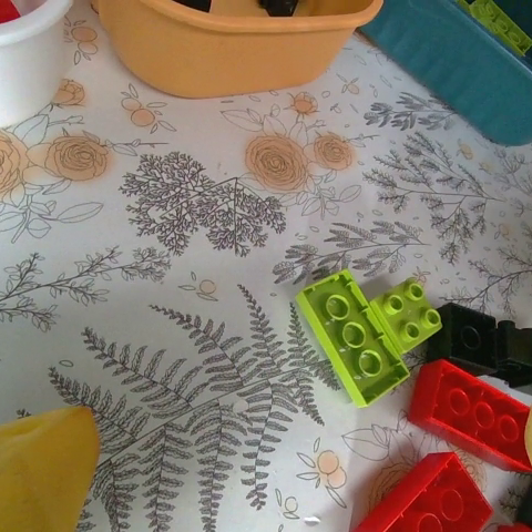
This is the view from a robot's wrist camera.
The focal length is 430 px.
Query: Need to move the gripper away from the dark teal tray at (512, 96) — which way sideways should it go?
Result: Left.
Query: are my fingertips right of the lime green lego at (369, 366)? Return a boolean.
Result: False
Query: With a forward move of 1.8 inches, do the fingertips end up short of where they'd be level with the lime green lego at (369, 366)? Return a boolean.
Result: True
